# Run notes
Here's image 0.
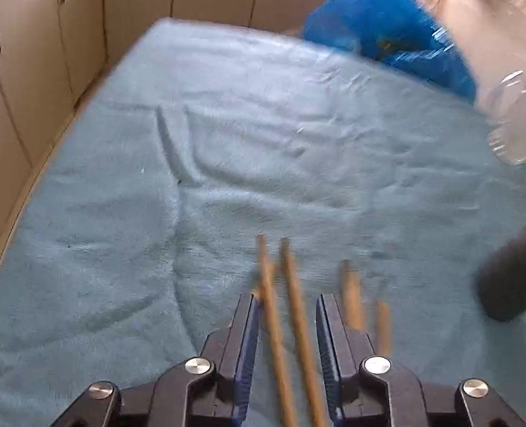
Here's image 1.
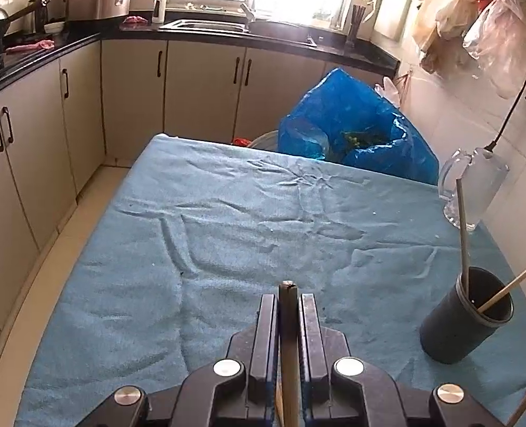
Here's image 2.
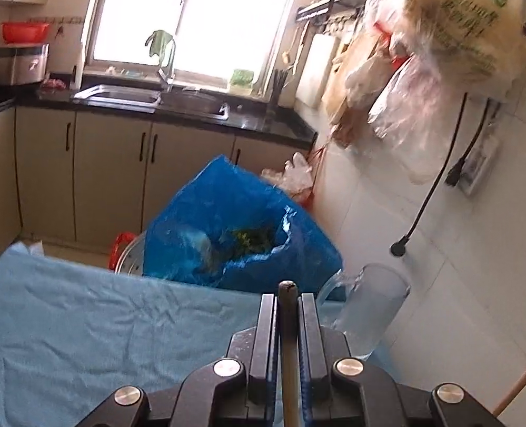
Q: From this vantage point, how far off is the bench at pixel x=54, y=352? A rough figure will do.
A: 0.34 m
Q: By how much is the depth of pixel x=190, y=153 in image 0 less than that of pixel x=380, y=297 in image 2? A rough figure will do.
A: 0.12 m
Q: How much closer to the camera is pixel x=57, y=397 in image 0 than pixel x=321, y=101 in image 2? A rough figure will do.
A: 1.23 m
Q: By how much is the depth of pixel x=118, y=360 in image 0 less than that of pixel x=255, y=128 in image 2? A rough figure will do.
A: 1.20 m
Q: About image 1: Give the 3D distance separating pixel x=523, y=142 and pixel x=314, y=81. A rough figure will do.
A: 1.03 m
